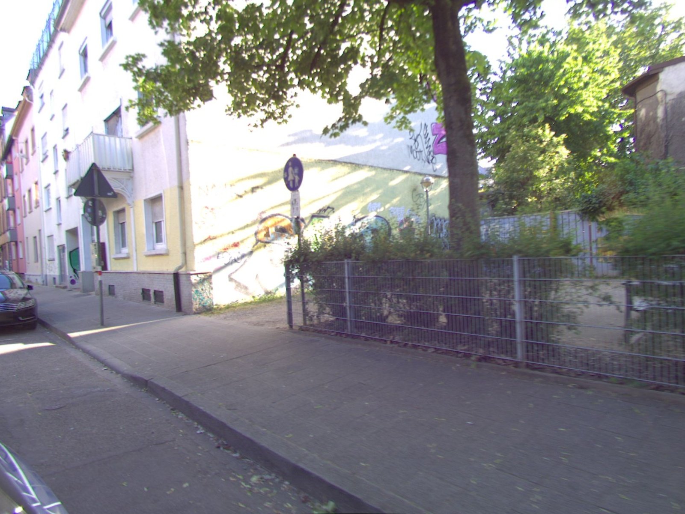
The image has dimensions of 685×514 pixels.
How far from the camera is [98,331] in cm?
871

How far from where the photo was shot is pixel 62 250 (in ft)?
73.5

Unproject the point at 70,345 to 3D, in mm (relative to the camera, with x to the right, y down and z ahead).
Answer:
(-5071, 1610, 8172)

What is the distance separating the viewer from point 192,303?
32.3 ft

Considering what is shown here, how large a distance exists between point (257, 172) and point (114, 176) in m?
4.91

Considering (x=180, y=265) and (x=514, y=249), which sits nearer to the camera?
(x=514, y=249)

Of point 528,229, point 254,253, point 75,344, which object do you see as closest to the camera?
point 528,229

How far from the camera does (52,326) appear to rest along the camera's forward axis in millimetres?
10015

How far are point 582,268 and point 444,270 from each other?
4.92ft

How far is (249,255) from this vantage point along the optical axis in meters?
11.0

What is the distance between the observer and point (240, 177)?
1087 cm

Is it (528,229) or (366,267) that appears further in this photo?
(366,267)

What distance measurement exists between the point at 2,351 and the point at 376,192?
1027 centimetres

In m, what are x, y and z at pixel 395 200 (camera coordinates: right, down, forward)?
(1.87, -1.92, 14.76)

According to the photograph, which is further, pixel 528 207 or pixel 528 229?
pixel 528 207

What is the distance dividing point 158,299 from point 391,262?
26.8 feet

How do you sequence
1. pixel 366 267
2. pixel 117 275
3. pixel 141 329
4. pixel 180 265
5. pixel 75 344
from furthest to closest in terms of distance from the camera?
pixel 117 275 > pixel 180 265 > pixel 141 329 > pixel 75 344 > pixel 366 267

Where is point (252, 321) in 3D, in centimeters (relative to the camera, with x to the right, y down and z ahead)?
(-176, 123, 852)

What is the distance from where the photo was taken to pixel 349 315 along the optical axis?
21.2 ft

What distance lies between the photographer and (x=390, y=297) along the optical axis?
5.61m

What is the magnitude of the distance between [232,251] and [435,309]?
20.6 ft

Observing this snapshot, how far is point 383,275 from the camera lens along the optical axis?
5.71 meters

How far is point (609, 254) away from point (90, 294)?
760 inches
